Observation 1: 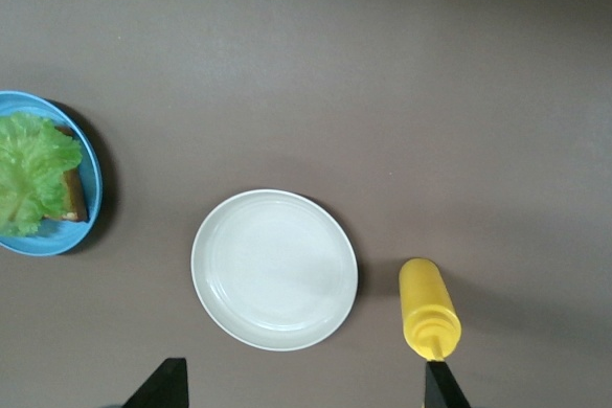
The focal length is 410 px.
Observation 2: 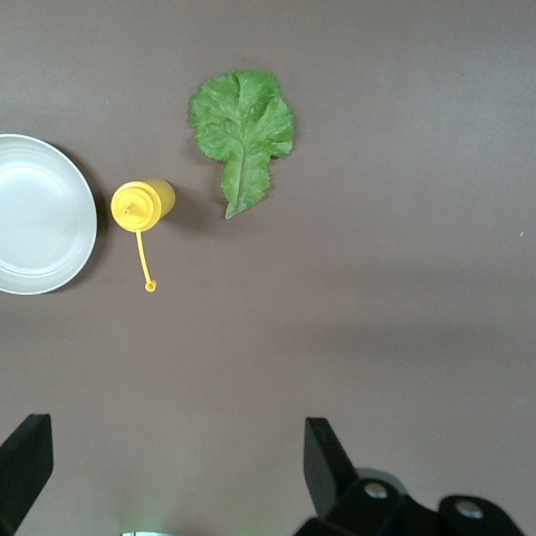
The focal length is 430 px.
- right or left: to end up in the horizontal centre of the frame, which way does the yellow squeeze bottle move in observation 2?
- Right
